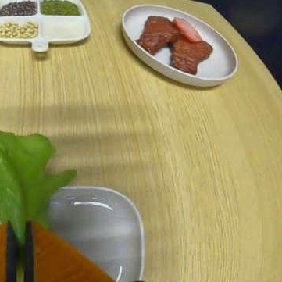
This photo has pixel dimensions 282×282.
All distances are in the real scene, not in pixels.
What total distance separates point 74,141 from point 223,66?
0.949ft

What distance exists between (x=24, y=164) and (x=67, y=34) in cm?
27.3

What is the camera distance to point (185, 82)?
13.59 inches

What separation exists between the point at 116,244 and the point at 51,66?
261mm

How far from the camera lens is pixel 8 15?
336 millimetres

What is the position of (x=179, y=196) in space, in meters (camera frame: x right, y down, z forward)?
(0.045, 0.066, 0.271)

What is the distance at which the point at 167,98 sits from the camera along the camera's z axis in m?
0.336

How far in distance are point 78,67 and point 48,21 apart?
0.386ft

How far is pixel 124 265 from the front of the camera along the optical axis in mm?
207

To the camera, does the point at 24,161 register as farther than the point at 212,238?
No

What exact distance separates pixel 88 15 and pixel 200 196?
0.379 m

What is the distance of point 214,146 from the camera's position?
0.318 metres

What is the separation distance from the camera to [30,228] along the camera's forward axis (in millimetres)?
126

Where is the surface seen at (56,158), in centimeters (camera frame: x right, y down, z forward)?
(-8.4, 2.0, 24.7)

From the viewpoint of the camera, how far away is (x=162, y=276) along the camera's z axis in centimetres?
22.4

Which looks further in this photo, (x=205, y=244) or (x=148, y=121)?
(x=148, y=121)

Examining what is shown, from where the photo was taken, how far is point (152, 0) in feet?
1.667

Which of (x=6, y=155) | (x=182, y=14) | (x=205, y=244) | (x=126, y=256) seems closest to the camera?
(x=6, y=155)

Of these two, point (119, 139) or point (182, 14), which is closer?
point (119, 139)

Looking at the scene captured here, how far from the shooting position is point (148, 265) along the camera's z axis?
0.736 ft

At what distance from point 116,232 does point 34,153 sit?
116 mm

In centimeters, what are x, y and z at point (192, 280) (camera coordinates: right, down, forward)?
(7.5, 16.0, 23.0)

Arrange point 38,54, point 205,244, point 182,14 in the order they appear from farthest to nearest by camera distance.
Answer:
point 182,14 > point 38,54 > point 205,244
